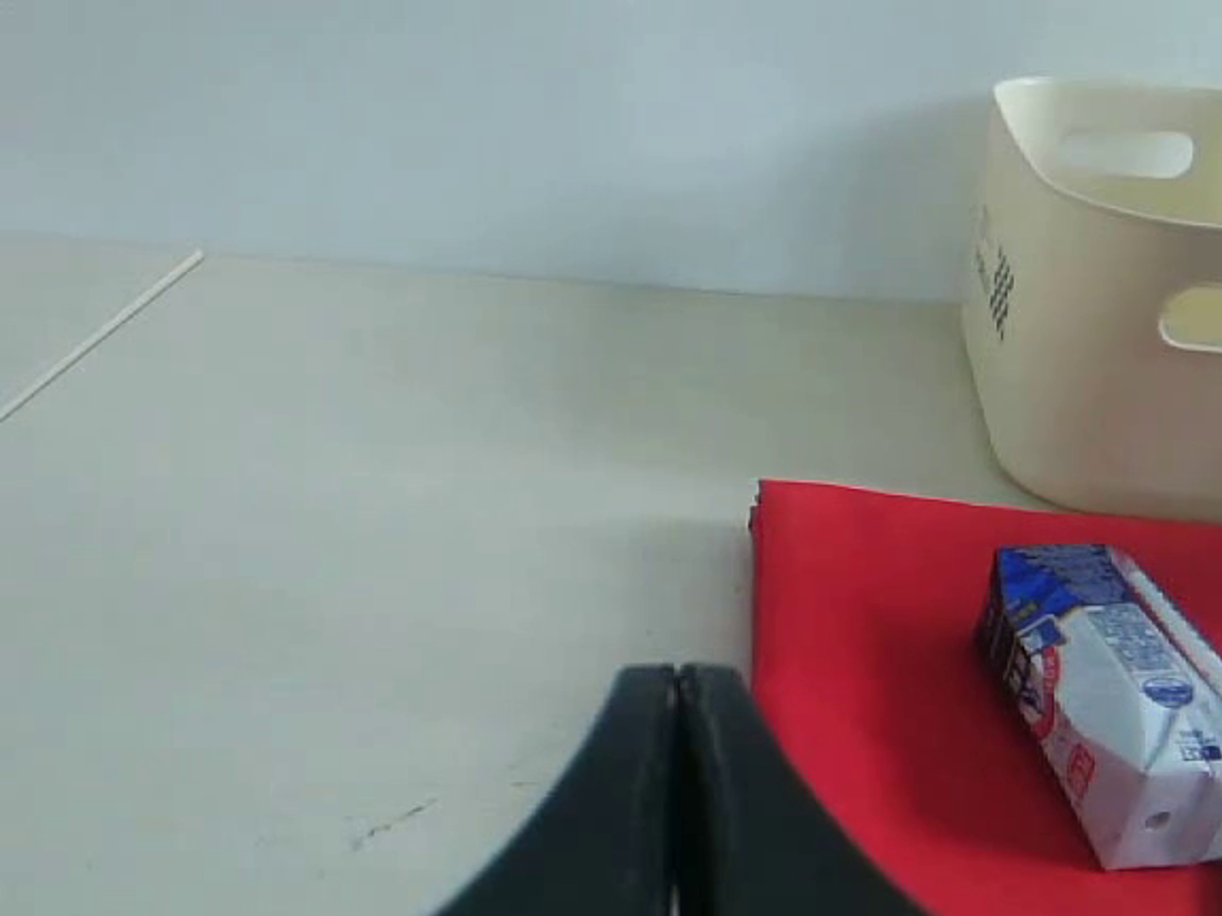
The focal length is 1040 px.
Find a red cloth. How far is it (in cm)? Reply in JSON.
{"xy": [876, 691], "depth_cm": 37.0}
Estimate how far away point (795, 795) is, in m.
0.088
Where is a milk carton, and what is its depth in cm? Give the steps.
Position in the image: (1155, 738)
Edge pixels: (1049, 547), (1221, 855)
Size in the image = sqrt((1221 - 1049)**2 + (855 - 547)**2) = 353 px
True size ~ 10.9 cm
Depth = focal length * true size / size in the image = 1040 * 10.9 / 353 = 32.1 cm
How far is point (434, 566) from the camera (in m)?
0.438
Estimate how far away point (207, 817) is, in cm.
33.0
